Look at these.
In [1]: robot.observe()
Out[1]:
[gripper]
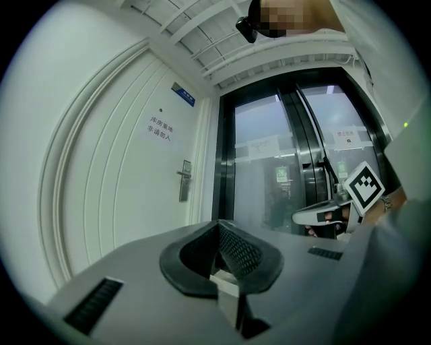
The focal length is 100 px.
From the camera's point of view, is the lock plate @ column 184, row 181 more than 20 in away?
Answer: yes
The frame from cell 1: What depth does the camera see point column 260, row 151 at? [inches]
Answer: It's about 39.6 in away.
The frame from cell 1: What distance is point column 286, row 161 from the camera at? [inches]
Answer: Somewhere near 32.6 in.
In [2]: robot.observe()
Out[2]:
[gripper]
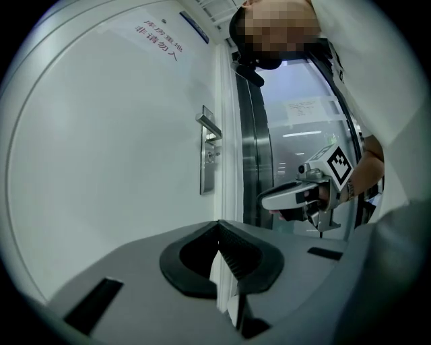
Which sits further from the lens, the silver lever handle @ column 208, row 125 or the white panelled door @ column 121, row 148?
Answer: That's the silver lever handle.
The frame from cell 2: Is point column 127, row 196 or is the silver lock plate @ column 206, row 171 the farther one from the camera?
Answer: Farther: the silver lock plate @ column 206, row 171
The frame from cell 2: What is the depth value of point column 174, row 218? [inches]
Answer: 9.0 in.
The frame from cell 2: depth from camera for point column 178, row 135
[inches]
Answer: Point column 178, row 135 sits about 10.2 in away.
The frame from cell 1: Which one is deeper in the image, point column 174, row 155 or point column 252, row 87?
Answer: Point column 252, row 87 sits farther back.
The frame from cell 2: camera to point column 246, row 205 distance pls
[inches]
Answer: I'd say 25.3 in.
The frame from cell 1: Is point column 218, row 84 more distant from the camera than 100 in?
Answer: no
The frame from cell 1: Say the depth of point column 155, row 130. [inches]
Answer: Somewhere near 24.9 in.
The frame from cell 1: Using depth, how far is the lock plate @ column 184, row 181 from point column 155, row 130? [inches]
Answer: The distance is about 17.2 in.
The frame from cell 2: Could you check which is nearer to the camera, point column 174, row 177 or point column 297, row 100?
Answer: That's point column 174, row 177.
